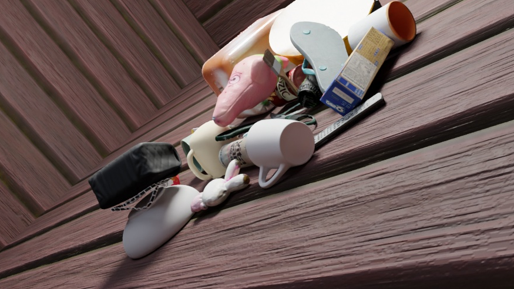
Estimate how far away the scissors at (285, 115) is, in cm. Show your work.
Opposite edges: (215, 136), (317, 121)
Actual span across the view ≈ 19.7 cm
Span in the image = √((317 − 215)² + (136 − 121)²) = 103 px
Focal length ≈ 540 px
Distance = focal length × actual span ÷ span in the image = 540 × 19.7 ÷ 103 = 103.3 cm
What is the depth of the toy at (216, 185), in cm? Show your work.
Opposite edges: (192, 211), (245, 174)
Actual span across the view ≈ 11.4 cm
Span in the image = √((245 − 192)² + (211 − 174)²) = 65 px
Distance = focal length × actual span ÷ span in the image = 540 × 11.4 ÷ 65 = 94.7 cm
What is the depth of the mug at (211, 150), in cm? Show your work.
Opposite edges: (216, 124), (197, 178)
Actual span across the view ≈ 11.7 cm
Span in the image = √((216 − 197)² + (178 − 124)²) = 57 px
Distance = focal length × actual span ÷ span in the image = 540 × 11.7 ÷ 57 = 110.8 cm
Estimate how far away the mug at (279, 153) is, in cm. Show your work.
Opposite edges: (245, 148), (314, 148)
Actual span across the view ≈ 10.9 cm
Span in the image = 314 − 245 = 69 px
Distance = focal length × actual span ÷ span in the image = 540 × 10.9 ÷ 69 = 85.3 cm
